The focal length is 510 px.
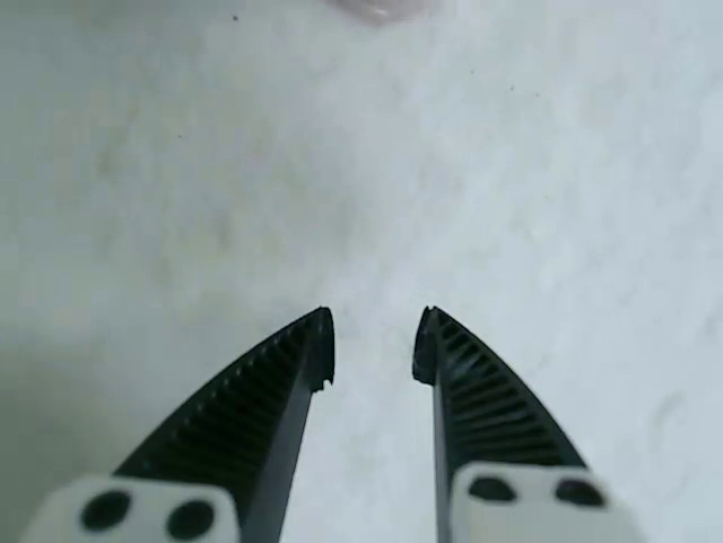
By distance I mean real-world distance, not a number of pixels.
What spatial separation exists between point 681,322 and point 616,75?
0.09m

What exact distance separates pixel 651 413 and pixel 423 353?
0.12m

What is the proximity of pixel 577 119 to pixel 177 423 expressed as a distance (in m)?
0.15

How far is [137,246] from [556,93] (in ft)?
0.45

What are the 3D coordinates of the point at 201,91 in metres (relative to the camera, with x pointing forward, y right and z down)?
(0.139, -0.047, -0.049)

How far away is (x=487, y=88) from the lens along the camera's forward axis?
0.522ft

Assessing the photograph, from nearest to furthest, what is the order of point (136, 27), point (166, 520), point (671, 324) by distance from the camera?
point (166, 520), point (136, 27), point (671, 324)

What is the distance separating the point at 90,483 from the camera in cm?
7.6

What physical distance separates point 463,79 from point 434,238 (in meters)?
0.05

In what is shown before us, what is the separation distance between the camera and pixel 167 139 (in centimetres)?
13.8

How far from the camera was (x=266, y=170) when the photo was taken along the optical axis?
14.5 centimetres

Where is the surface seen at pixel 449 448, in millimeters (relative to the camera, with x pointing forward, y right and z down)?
(88, 13, 31)

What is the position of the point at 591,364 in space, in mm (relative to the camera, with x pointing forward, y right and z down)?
(178, 75, 32)

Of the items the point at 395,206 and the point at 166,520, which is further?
the point at 395,206

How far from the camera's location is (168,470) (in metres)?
0.08

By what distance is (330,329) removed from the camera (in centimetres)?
13.0

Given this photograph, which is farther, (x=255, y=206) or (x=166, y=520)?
(x=255, y=206)

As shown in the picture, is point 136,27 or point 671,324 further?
point 671,324

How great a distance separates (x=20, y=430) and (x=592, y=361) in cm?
17.6

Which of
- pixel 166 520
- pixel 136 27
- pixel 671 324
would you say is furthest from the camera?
pixel 671 324

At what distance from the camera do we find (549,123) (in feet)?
0.54

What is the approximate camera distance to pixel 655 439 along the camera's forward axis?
0.616 ft

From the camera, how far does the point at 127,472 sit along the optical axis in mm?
81
